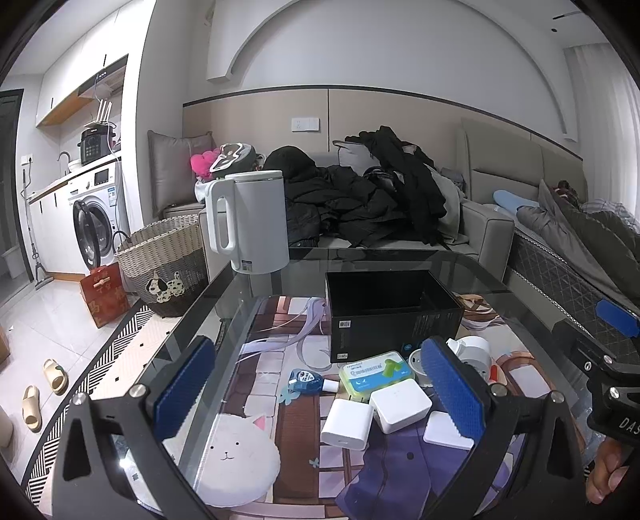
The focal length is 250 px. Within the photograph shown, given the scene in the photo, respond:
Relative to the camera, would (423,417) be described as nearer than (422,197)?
Yes

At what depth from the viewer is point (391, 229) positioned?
963 mm

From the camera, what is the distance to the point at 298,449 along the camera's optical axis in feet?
0.59

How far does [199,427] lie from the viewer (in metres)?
0.19

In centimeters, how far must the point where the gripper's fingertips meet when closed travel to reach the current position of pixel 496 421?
10.0

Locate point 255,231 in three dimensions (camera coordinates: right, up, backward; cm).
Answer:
(-13.1, 7.3, -50.4)

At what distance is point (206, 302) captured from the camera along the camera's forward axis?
16.72 inches

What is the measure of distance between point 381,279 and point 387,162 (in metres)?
0.90

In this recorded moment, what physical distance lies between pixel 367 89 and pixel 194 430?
1732 millimetres

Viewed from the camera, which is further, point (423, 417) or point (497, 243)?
point (497, 243)

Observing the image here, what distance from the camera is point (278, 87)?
4.130ft

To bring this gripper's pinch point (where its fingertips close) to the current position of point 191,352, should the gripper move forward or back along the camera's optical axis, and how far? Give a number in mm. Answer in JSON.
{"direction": "back", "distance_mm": 47}

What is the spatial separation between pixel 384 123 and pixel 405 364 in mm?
1507

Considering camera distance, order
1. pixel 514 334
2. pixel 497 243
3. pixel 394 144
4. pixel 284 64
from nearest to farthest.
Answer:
pixel 514 334 < pixel 497 243 < pixel 394 144 < pixel 284 64

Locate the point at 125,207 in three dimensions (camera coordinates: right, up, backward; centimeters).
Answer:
(-108.8, 33.3, -103.8)

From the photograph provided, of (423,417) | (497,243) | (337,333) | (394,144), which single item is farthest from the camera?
(394,144)

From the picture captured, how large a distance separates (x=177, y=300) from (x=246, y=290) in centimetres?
77.1

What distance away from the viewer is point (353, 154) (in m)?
1.15

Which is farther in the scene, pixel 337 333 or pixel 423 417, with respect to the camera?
pixel 337 333

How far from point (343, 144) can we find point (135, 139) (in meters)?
1.13

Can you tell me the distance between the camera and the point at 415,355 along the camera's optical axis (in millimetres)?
275

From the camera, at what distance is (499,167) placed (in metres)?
1.24

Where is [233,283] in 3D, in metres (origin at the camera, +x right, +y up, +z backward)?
(-0.177, -0.036, -0.495)

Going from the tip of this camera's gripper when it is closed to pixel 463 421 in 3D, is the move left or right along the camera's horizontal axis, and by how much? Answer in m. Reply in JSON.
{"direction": "right", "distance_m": 0.050}

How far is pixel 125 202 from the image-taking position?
3.369 feet

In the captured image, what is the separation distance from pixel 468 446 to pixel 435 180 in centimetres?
110.1

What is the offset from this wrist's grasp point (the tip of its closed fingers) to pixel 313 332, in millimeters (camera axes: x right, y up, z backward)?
(-7, -62, -219)
